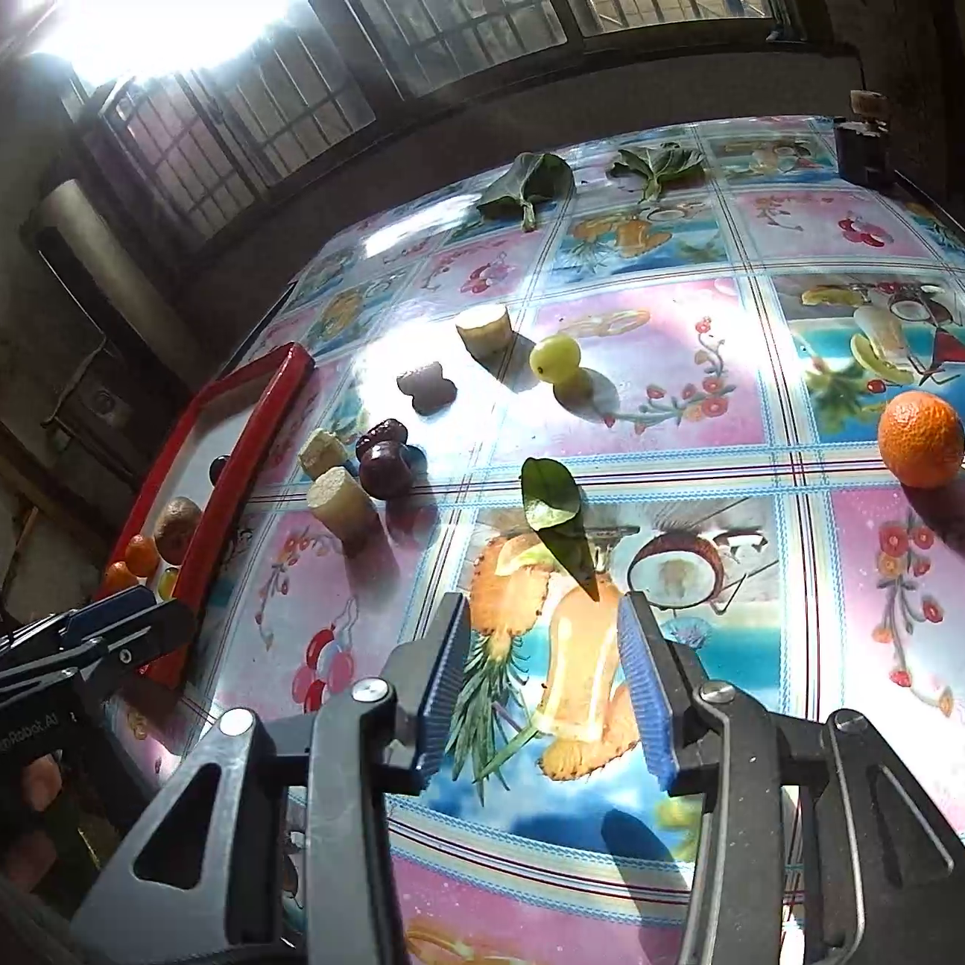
Prompt: If the grape located at (556, 358) got shoved away from the mandarin located at (920, 432), would it move to the right from the camera's view?
Response: No.

Prompt: If you subtract the horizontal image position of the mandarin located at (920, 432) from that of the green leaf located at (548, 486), measured from the left edge, is the result positive?
Response: No.

